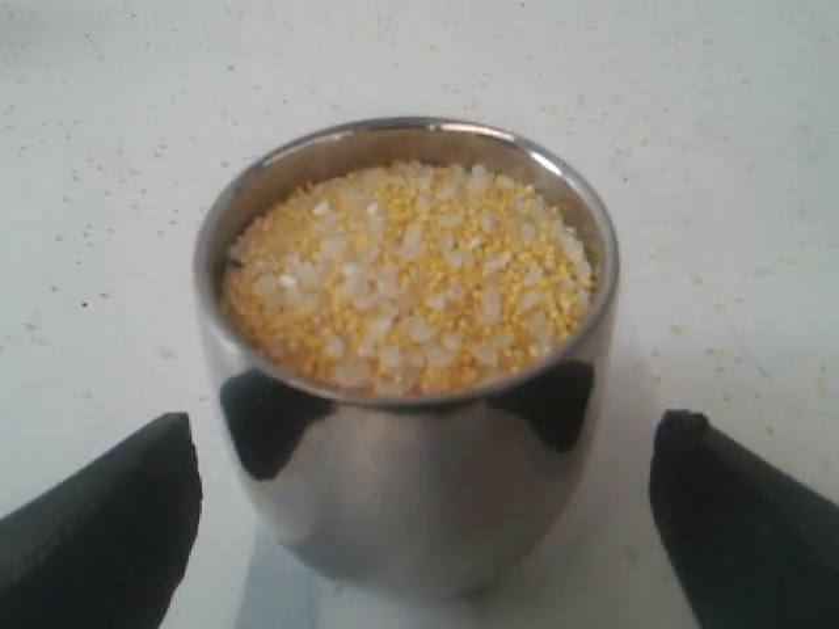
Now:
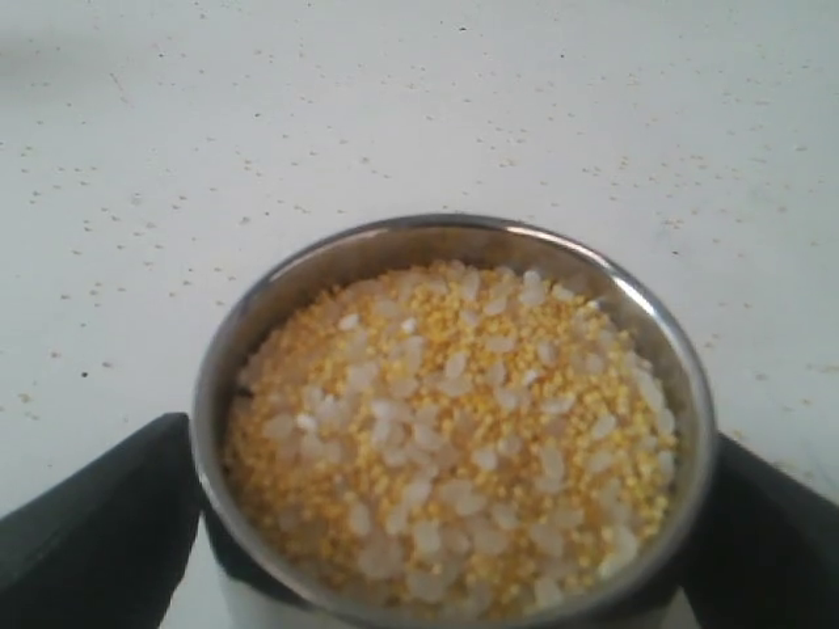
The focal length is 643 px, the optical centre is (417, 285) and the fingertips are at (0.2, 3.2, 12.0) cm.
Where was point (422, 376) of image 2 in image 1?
[384, 246]
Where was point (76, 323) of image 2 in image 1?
[72, 261]
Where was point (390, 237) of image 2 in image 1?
[354, 141]
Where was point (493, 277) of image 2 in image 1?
[446, 172]
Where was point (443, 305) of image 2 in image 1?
[402, 194]
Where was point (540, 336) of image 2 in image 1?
[484, 213]
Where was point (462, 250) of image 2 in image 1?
[419, 153]
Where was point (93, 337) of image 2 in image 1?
[89, 272]
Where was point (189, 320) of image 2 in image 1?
[177, 253]
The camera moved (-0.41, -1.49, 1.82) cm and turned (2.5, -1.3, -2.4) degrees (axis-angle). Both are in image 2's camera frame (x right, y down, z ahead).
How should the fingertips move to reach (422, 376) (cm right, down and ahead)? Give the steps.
Same point in image 1: (384, 246)
Lens distortion: small
Without the rotation = (384, 246) rotated by (-2.5, 1.3, 2.4) degrees = (400, 273)
Disparity in y = 273 − 376 = -103 px
Pixels from centre = 273 − 285 = -12 px
Depth = (focal length × move down − pixels from centre × move ahead) / disparity = (643 × (-1.49) − (-12) × 1.82) / (-103) = (-958.07 − (-21.84)) / (-103) = -936.23 / (-103) = 9.1 cm
Right of the camera = (x − centre x) × depth / focal length = (422 − 417) × 9.1 / 643 = 0.1 cm
Down from the camera = (y − centre y) × depth / focal length = (376 − 285) × 9.1 / 643 = 1.3 cm
Offset = (right, down, depth) − fingertips = (0.1, 1.3, 9.1) − (0.2, 3.2, 12.0) = (-0.1, -1.9, -2.9) cm
Between the fingers? no
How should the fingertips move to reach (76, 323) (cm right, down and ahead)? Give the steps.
Same point in image 1: (72, 261)
Lens distortion: small
Without the rotation = (72, 261) rotated by (-2.5, 1.3, 2.4) degrees = (92, 275)
Disparity in y = 275 − 323 = -48 px
Pixels from centre = 275 − 285 = -10 px
Depth = (focal length × move down − pixels from centre × move ahead) / disparity = (643 × (-1.49) − (-10) × 1.82) / (-48) = (-958.07 − (-18.2)) / (-48) = -939.87 / (-48) = 19.6 cm
Right of the camera ≈ -10.2 cm
Down from the camera ≈ 1.1 cm
Offset = (right, down, depth) − fingertips = (-10.2, 1.1, 19.6) − (0.2, 3.2, 12.0) = (-10.4, -2.1, 7.6) cm
Between the fingers? no
